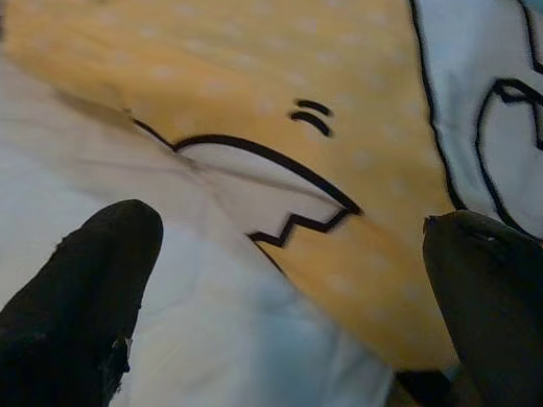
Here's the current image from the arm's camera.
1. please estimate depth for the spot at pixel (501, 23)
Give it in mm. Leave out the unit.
277
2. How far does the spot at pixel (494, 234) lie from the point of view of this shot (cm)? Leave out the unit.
8.3
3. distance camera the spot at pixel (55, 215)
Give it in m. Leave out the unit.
0.271
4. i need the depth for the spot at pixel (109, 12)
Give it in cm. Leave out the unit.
25.5
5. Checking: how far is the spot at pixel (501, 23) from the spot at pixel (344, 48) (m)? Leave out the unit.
0.113
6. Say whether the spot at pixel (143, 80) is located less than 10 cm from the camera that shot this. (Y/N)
N
